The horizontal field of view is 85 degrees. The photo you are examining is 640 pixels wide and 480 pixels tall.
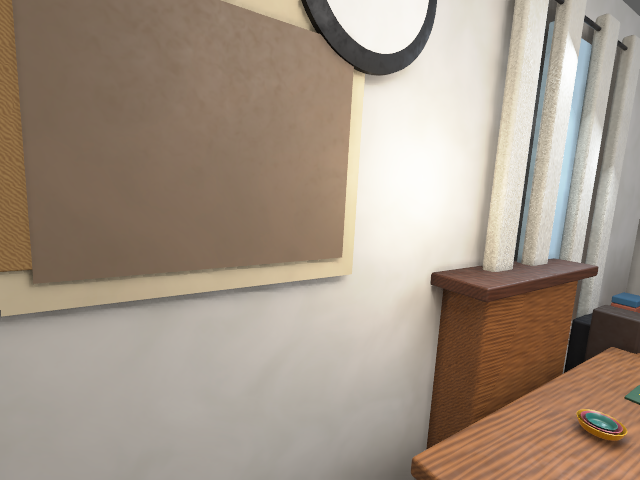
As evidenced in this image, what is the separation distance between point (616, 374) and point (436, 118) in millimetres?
1592

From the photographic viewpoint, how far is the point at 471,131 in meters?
1.604

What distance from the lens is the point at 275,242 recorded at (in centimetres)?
107.8

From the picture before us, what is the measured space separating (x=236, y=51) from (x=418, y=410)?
1.703 metres

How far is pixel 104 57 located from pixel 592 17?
262.3 cm

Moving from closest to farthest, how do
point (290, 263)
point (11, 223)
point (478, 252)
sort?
point (11, 223) < point (290, 263) < point (478, 252)

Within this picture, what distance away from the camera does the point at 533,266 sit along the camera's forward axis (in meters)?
1.862

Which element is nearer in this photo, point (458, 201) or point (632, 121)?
point (458, 201)

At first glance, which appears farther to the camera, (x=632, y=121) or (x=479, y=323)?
(x=632, y=121)

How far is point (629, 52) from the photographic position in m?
2.177

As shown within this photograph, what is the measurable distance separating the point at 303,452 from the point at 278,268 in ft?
2.512

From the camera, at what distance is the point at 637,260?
10.154ft

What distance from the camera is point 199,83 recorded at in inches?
35.04

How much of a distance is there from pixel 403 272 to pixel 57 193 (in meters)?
1.213

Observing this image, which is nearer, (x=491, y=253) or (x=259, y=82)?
(x=259, y=82)

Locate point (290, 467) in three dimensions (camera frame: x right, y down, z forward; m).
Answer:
(-0.112, 0.861, 1.317)

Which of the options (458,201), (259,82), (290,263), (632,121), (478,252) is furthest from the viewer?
(632,121)

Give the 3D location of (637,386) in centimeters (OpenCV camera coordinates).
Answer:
(149.1, 68.8, 163.4)

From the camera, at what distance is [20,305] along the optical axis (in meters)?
0.770

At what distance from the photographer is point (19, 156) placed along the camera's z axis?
28.49 inches

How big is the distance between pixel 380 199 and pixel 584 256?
2.078m

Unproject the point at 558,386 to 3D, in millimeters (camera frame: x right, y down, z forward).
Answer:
(1112, 683, 1622)

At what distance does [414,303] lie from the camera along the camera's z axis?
5.143 ft
